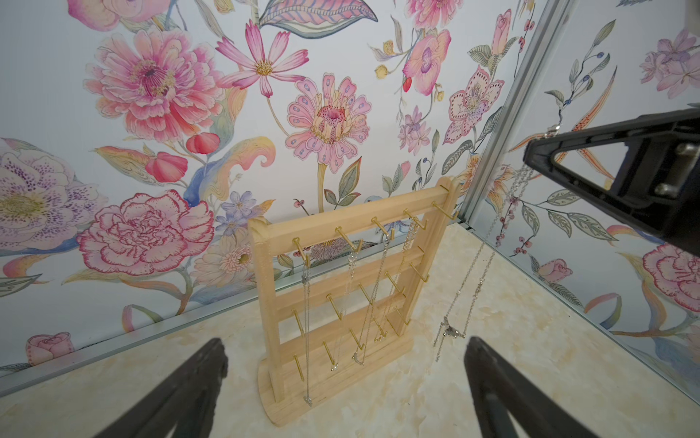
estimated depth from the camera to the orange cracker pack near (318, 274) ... Not visible
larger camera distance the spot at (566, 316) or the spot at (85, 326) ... The spot at (566, 316)
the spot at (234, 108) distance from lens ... 31.2 cm
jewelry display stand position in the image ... (321, 227)
